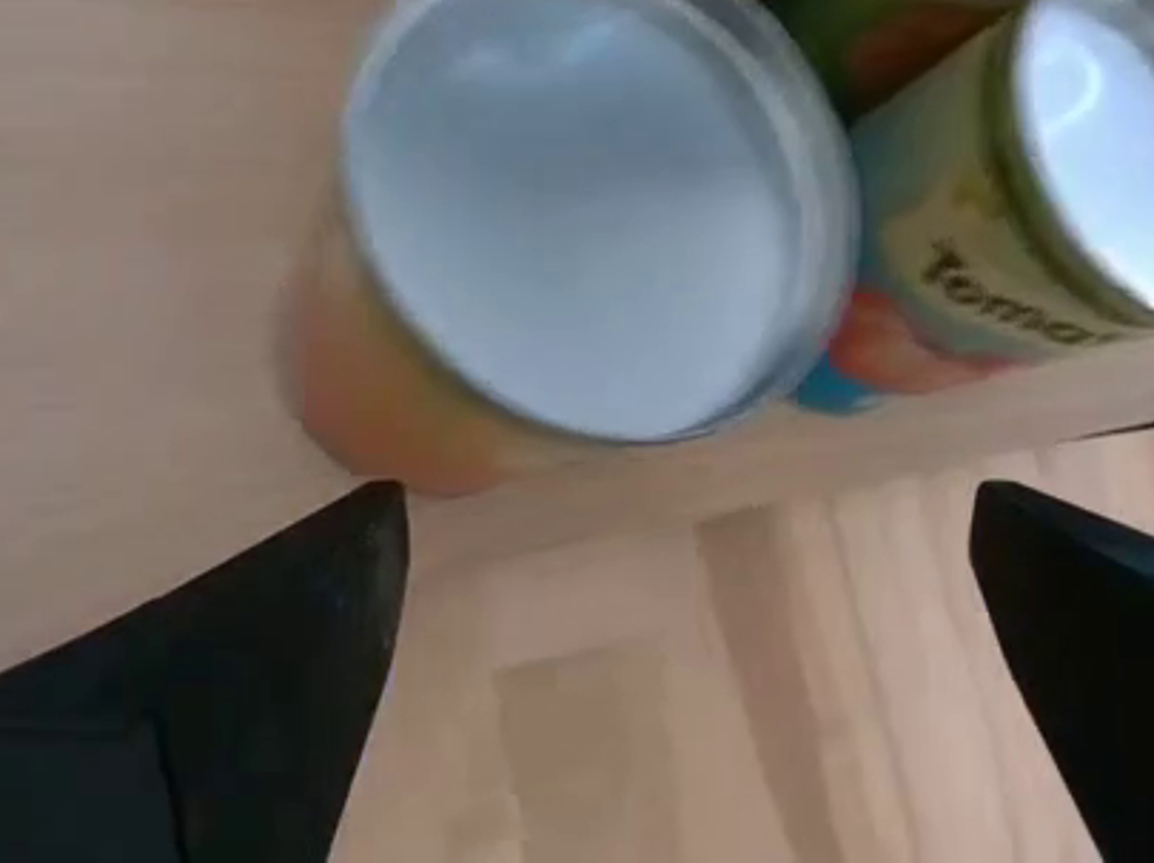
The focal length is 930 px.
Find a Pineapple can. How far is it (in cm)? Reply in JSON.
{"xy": [579, 209], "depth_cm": 11.1}
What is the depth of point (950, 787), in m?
0.282
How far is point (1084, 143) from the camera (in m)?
0.153
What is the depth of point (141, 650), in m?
0.065
